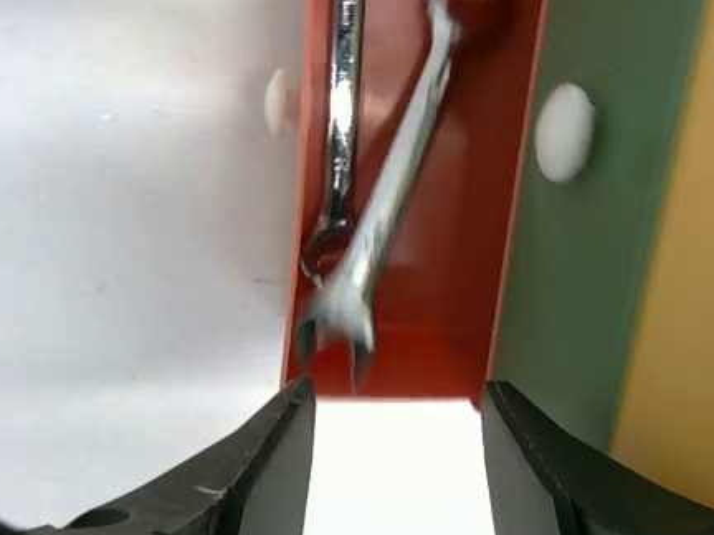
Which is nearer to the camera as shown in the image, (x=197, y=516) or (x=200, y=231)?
(x=197, y=516)

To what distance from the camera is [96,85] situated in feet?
0.807

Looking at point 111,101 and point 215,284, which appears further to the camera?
point 215,284

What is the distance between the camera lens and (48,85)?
9.62 inches

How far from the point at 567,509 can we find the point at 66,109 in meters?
0.233

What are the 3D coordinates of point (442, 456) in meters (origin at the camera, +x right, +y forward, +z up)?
(0.040, 0.303, -0.090)

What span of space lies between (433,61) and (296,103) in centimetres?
5.5

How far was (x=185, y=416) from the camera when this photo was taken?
0.283 m

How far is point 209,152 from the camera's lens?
0.256 metres

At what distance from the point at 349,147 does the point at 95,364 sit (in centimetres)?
13.8

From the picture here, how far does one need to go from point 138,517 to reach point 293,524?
0.158 ft

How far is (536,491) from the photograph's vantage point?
8.5cm

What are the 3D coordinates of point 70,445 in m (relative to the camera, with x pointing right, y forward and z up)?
(-0.121, 0.281, -0.076)

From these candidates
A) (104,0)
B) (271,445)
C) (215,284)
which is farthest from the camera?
(215,284)

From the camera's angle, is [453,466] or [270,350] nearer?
[270,350]

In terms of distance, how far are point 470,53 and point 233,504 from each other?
20.9 centimetres

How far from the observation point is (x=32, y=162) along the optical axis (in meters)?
0.251

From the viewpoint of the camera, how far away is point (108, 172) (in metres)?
0.254

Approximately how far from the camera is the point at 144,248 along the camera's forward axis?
0.263 meters

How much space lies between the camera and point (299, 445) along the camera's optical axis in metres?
0.123

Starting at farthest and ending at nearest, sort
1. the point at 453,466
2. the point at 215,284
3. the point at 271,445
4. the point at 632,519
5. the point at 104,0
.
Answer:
1. the point at 453,466
2. the point at 215,284
3. the point at 104,0
4. the point at 271,445
5. the point at 632,519

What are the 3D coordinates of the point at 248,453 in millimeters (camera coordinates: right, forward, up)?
(-16, 99, -28)

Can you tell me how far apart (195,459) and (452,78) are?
0.631ft
